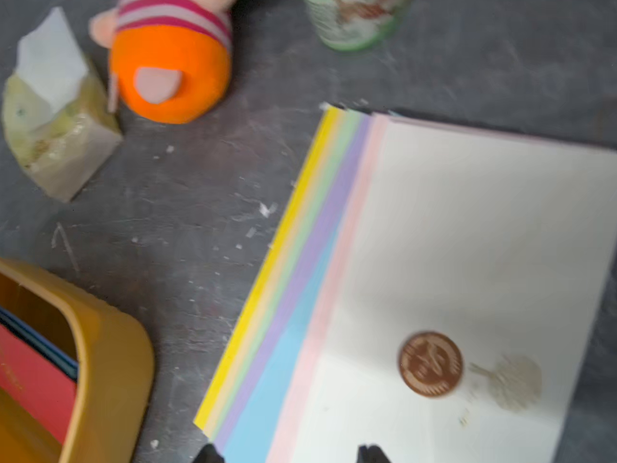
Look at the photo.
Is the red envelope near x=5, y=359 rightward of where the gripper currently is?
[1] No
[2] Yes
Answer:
1
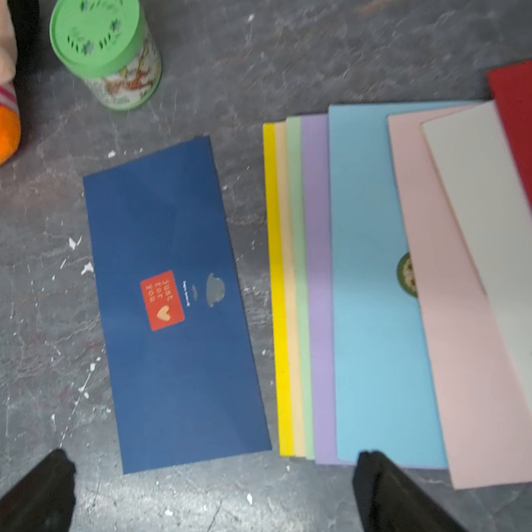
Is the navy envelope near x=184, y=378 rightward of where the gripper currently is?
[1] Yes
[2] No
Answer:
2
